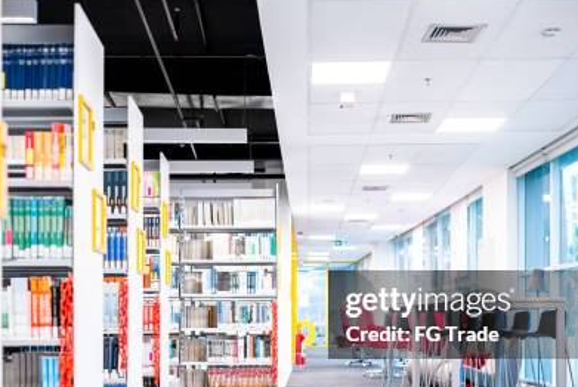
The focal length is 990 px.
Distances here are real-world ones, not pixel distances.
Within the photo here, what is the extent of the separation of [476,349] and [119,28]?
452 centimetres

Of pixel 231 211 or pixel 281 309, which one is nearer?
pixel 231 211

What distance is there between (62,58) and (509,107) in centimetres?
522

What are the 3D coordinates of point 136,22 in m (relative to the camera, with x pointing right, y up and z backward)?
(-1.40, 1.56, -9.10)

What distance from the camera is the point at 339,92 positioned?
8.62 metres

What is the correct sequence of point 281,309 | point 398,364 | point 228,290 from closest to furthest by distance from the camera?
point 228,290, point 281,309, point 398,364

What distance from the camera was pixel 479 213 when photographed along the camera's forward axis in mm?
16031

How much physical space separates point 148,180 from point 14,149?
170 inches

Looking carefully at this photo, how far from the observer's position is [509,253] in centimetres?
1334

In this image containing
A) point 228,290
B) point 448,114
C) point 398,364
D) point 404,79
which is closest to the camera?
point 404,79

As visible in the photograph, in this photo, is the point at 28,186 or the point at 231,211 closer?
the point at 28,186

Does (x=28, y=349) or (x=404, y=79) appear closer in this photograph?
(x=28, y=349)

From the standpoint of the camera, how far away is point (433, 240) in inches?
810

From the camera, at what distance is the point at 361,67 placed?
7834mm

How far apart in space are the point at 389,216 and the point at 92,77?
47.3ft

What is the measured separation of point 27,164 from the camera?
5.16 meters

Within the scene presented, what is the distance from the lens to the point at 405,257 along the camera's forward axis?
24.6 metres

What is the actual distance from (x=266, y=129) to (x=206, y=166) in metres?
2.92

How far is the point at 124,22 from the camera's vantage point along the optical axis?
29.8ft

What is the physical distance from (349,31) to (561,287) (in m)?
5.70

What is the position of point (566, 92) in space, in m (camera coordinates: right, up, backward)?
(2.40, 0.88, -8.75)

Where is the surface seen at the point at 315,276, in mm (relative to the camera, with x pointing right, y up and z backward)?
(1177, -3707, -44149)

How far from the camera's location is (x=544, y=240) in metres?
12.4
